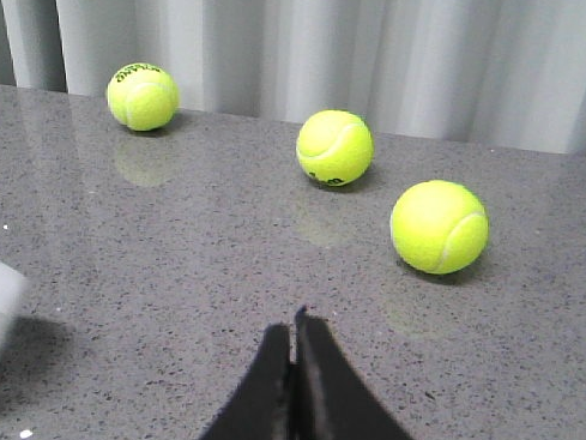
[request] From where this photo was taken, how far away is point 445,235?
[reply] 0.396 metres, roughly.
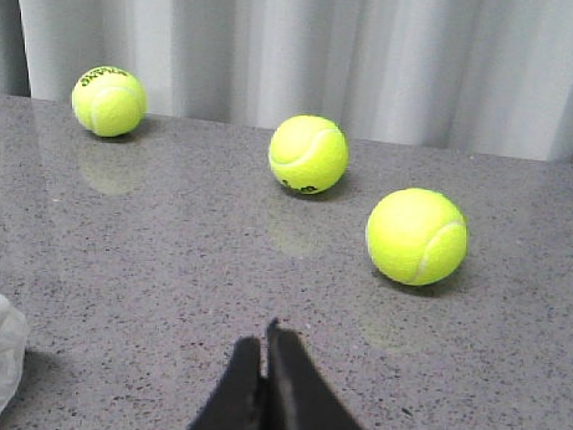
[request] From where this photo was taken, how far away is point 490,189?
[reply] 0.570 metres, roughly.
